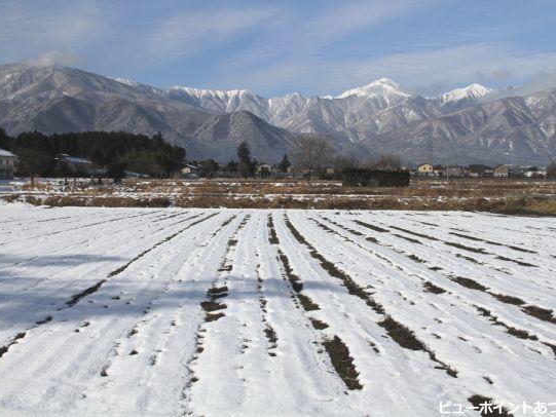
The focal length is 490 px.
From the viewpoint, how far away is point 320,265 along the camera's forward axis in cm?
1184

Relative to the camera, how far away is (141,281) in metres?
9.68

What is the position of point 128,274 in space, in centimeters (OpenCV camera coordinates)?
(-315, 140, 1034)

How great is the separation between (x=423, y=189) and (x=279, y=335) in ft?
158

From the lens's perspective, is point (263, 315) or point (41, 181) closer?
point (263, 315)

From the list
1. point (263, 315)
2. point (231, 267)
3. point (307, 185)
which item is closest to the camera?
point (263, 315)

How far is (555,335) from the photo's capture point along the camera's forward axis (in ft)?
21.7

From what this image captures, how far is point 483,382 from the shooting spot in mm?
5092

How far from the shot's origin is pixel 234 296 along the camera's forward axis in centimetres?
868

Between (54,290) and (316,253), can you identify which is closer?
(54,290)

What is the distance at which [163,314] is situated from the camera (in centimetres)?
746

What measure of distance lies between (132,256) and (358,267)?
5824mm

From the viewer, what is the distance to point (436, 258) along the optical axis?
42.5ft

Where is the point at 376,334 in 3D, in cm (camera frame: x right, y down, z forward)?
(134, 171, 662)

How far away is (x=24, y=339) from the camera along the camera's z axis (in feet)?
20.6

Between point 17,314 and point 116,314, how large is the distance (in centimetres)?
145

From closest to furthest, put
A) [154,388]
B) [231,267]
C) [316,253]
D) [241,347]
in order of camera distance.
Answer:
[154,388] < [241,347] < [231,267] < [316,253]

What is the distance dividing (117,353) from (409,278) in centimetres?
650

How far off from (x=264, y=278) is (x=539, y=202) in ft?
98.8

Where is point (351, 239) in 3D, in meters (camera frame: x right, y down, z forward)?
(2.58, 1.09, 17.00)

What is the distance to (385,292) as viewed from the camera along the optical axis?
29.8 feet

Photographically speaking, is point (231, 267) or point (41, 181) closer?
point (231, 267)

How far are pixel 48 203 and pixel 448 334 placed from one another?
117 feet
